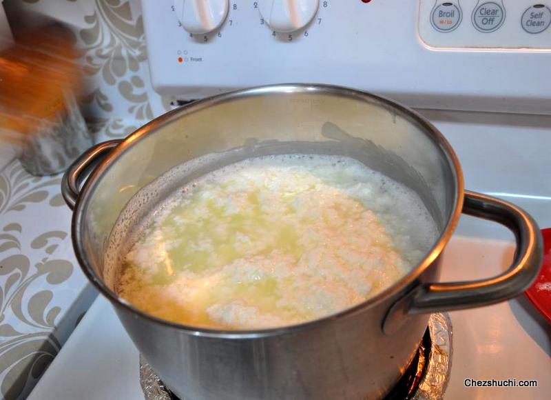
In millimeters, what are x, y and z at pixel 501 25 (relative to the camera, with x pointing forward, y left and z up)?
(548, -243, 186)

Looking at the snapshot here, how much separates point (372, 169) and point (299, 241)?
16 centimetres

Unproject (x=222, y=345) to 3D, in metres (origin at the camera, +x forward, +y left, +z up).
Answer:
(0.34, 0.04, -0.10)

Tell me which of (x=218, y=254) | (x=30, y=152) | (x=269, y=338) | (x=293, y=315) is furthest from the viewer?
(x=30, y=152)

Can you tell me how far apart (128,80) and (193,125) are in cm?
37

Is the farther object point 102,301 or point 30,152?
point 30,152

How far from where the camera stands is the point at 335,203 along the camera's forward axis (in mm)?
651

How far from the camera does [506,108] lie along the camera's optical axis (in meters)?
0.61

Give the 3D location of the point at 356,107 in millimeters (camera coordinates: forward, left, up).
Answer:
(595, -94, 108)

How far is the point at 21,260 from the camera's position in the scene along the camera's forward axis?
74 centimetres

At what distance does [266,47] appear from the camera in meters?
0.62

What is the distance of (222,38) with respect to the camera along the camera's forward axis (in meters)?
0.63

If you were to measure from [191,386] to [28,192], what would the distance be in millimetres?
600

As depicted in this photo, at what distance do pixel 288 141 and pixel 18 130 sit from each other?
0.49 metres

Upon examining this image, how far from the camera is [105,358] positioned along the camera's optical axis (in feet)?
1.89

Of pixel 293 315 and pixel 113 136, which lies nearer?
pixel 293 315

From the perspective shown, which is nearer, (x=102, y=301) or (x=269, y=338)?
(x=269, y=338)

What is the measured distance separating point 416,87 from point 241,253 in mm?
283

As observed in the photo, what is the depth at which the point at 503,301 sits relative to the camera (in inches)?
14.0

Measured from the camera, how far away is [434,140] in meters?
0.49

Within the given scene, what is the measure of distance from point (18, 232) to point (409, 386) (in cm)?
61

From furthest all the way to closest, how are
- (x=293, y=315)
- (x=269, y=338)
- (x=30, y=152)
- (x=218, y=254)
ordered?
(x=30, y=152) → (x=218, y=254) → (x=293, y=315) → (x=269, y=338)

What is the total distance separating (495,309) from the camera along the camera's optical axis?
23.0 inches
